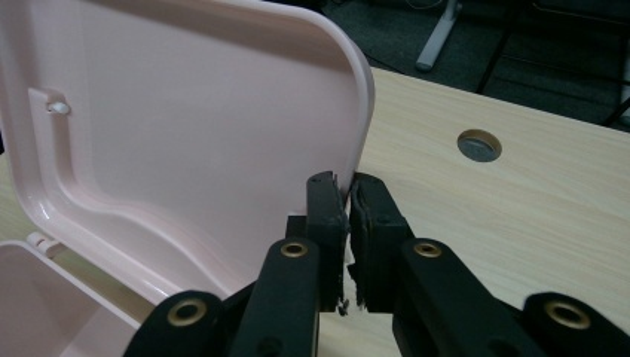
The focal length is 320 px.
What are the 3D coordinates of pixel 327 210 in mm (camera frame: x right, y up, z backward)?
(3, -8, -85)

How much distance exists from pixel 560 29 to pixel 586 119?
1.800ft

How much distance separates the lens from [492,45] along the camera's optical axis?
141.9cm

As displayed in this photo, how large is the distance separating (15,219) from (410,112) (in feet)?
1.58

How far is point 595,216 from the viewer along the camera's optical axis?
32.1 cm

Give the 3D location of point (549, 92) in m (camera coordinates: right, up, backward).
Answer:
(0.918, 0.333, -1.254)

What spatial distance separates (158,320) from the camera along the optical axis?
5.3 centimetres

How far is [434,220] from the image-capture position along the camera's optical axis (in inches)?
13.02

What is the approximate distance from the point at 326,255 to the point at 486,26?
5.839ft

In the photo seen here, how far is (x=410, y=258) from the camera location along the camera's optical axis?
0.07 metres

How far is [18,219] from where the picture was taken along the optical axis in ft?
1.19

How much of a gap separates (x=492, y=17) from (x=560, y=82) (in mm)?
477

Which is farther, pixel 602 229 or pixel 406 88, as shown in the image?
pixel 406 88

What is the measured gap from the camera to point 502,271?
0.979 feet

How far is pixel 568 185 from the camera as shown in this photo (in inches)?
13.47

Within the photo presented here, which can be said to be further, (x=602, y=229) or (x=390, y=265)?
(x=602, y=229)

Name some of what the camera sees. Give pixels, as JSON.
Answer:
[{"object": "lid", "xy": [184, 112]}]

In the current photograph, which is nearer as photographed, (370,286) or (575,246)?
(370,286)
